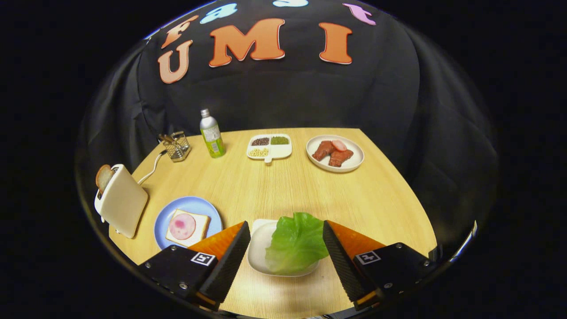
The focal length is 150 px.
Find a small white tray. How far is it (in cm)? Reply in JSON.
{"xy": [278, 151], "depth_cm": 48.7}
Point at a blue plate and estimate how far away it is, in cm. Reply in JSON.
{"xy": [192, 204], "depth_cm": 29.8}
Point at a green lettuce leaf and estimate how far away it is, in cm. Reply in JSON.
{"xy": [298, 248], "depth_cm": 14.2}
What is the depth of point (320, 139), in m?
0.538
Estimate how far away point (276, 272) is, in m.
0.131
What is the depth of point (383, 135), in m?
0.696
